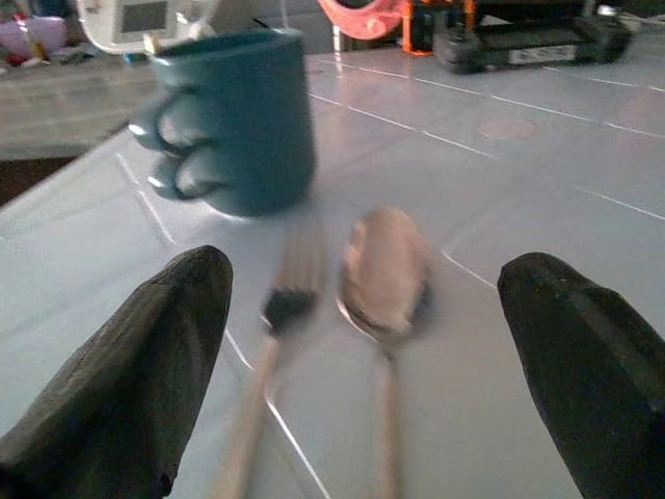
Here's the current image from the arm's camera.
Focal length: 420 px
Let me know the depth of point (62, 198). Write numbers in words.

Thirty centimetres

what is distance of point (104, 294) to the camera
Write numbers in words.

Twenty centimetres

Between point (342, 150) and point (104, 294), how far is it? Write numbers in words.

Nineteen centimetres

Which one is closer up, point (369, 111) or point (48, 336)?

Point (48, 336)

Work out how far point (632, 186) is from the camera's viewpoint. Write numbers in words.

Twenty-three centimetres

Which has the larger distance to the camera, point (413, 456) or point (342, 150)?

Point (342, 150)

